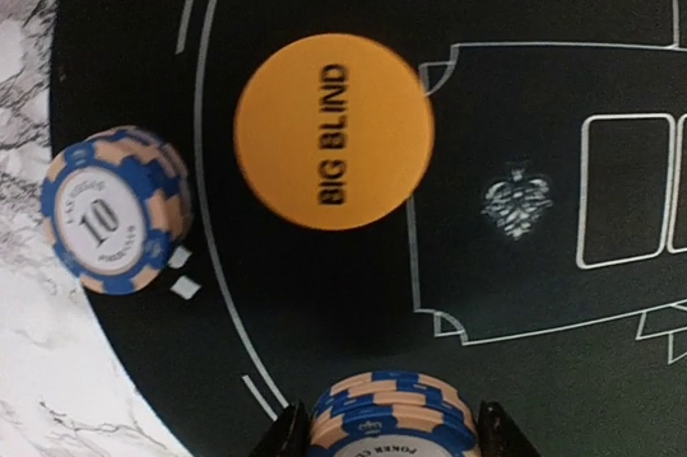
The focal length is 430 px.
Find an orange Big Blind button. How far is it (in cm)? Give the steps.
Position in the image: (334, 124)
Opposite edges: (244, 176), (422, 87)
Span in pixels = √((422 − 244)² + (176 − 87)²) = 199 px
Actual span ≈ 5.0 cm
Depth = focal length × actual span / span in pixels = 430 × 5.0 / 199 = 10.8 cm
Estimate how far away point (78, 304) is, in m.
0.120
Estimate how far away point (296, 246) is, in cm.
11.4
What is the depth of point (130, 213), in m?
0.089
